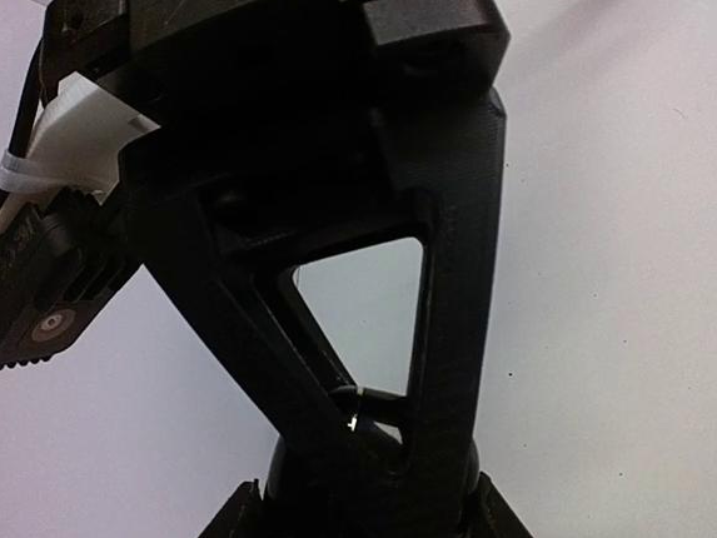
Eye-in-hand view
> fingertips—the black charging case at x=309, y=516 distance, in metres?
0.017
